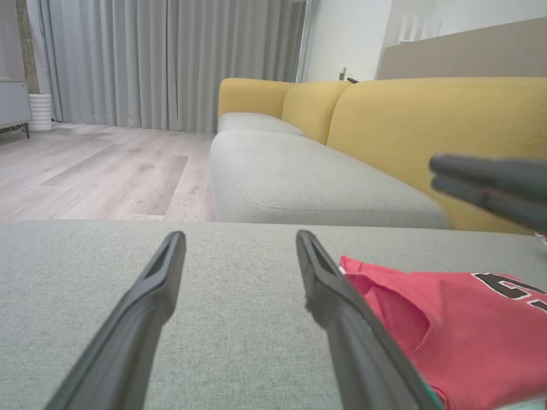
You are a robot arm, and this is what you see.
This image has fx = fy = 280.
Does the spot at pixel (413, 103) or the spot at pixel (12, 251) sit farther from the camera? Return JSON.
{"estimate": "spot at pixel (413, 103)"}
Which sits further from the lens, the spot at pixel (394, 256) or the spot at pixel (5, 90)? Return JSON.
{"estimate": "spot at pixel (5, 90)"}
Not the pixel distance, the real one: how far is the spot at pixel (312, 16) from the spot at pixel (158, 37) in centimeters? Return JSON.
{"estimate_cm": 175.3}
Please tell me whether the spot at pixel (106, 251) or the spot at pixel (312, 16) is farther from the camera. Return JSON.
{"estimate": "spot at pixel (312, 16)"}
